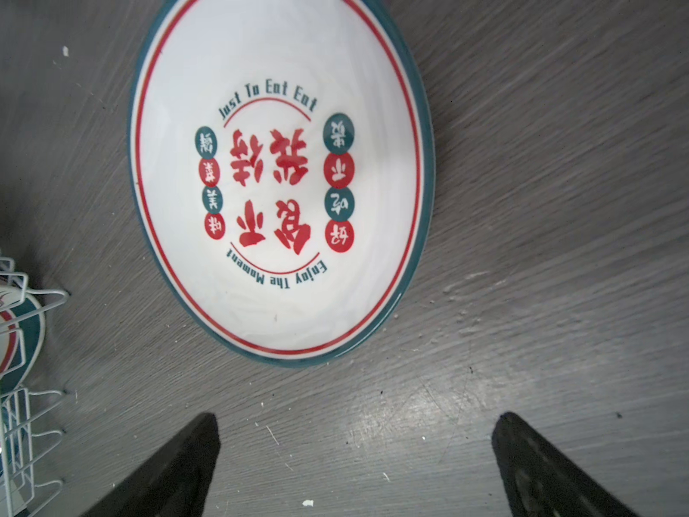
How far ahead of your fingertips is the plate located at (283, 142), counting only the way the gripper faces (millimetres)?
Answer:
Around 106 mm.
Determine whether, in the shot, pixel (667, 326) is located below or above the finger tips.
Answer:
Above.
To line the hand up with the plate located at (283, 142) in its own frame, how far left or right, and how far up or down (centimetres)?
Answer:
4.5 cm to the left, 7.1 cm up.
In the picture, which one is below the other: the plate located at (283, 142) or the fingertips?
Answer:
The fingertips.
